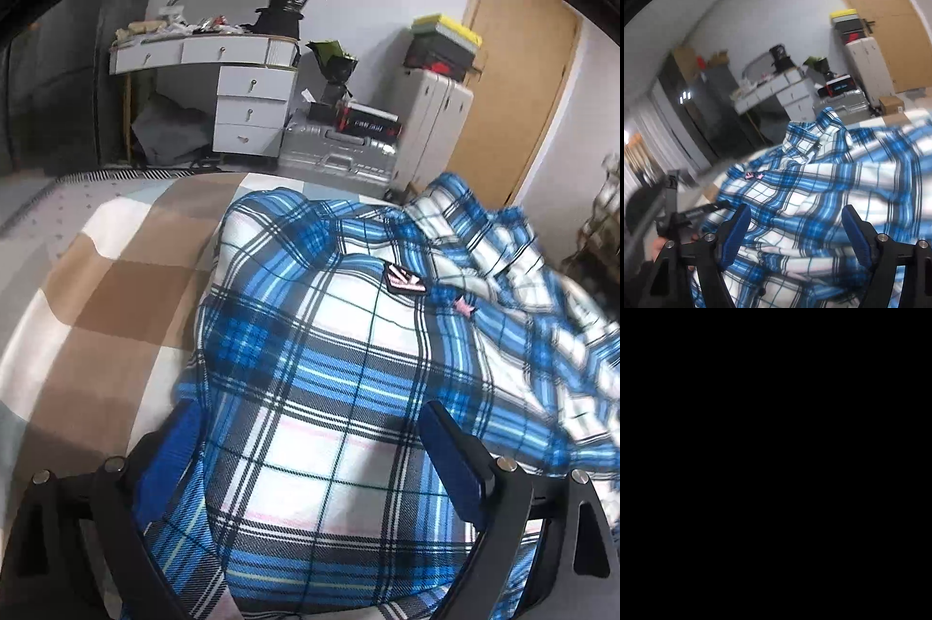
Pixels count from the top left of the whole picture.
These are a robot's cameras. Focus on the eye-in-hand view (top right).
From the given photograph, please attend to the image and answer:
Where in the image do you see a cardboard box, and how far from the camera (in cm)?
(890, 104), 82.6 cm

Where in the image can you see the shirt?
[818, 195]

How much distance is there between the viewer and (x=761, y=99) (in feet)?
5.141

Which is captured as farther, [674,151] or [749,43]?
[674,151]

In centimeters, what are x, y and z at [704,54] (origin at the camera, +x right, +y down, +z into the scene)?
(-121.1, -156.5, 183.2)

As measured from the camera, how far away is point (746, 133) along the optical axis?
192.5 cm

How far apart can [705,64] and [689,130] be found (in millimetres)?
1097

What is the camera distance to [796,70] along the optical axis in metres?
1.324

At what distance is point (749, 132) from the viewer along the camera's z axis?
1.960 m

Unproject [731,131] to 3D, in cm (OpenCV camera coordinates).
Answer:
(-61.6, -29.9, 193.1)

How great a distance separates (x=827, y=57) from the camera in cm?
138.1

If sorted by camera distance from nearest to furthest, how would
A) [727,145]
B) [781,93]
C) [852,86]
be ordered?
[852,86] → [781,93] → [727,145]

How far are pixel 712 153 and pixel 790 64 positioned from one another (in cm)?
184.2

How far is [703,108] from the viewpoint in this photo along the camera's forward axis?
1861mm

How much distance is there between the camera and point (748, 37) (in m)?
1.521

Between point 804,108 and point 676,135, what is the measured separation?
7.695ft

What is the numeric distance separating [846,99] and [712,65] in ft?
5.757

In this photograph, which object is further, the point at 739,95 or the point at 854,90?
the point at 739,95

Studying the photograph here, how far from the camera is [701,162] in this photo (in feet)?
8.532
